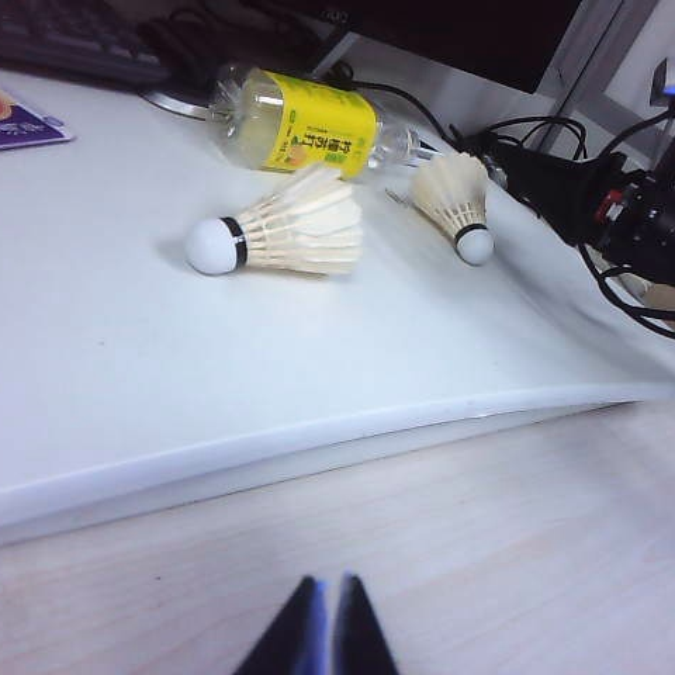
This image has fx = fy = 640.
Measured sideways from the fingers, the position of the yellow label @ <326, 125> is 4.4 centimeters to the left.
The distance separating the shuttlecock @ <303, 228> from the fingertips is 25.5 centimeters.
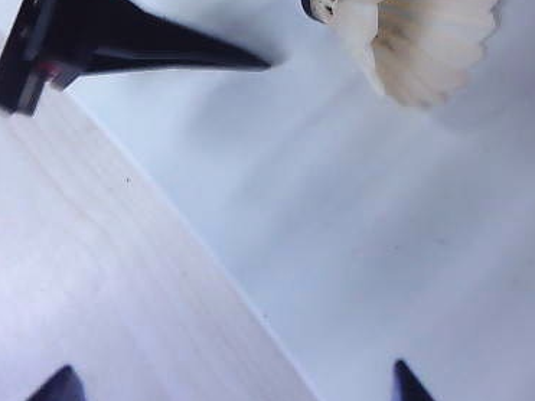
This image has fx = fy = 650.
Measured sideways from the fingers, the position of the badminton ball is 5.0 centimeters to the right.
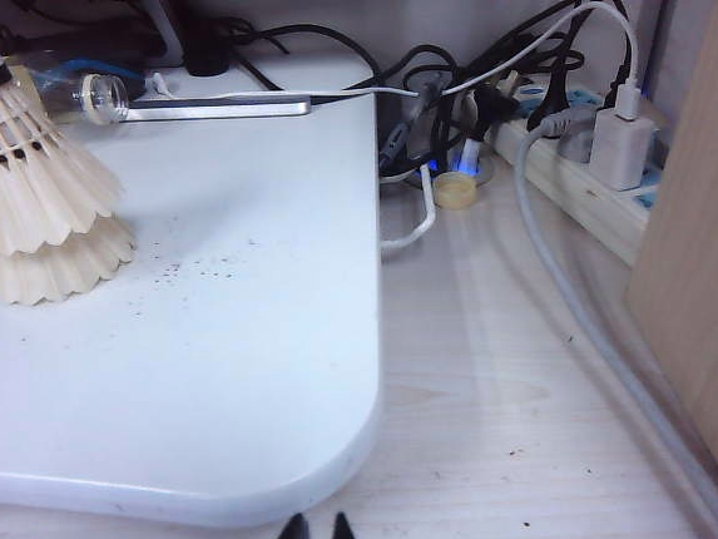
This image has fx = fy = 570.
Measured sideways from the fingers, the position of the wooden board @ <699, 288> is 14.2 centimeters to the right.
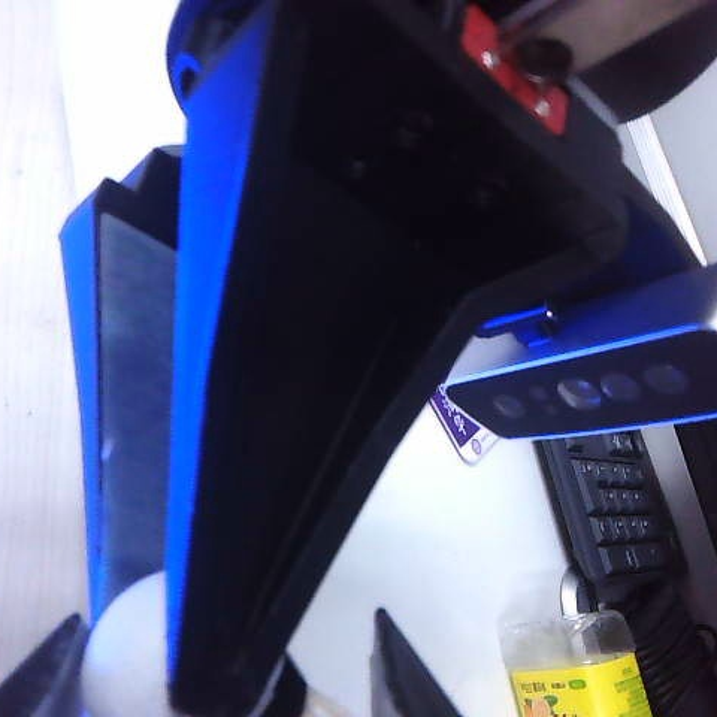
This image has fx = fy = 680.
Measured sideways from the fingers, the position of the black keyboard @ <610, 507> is 21.5 centimeters to the right.
